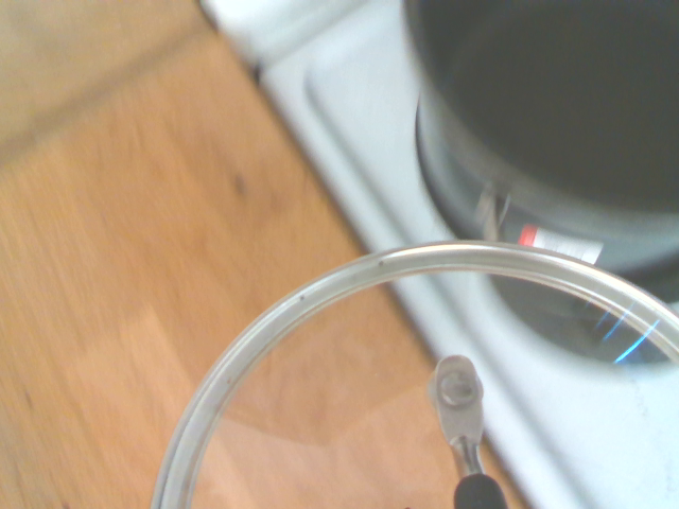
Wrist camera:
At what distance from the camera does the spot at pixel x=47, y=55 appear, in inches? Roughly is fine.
14 in
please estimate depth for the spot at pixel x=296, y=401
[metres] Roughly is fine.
0.30 m
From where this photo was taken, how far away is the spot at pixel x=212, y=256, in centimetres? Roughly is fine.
33 cm
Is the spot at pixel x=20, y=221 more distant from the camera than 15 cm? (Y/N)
Y
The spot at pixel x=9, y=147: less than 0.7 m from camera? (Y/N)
Y
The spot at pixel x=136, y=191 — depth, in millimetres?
338 mm
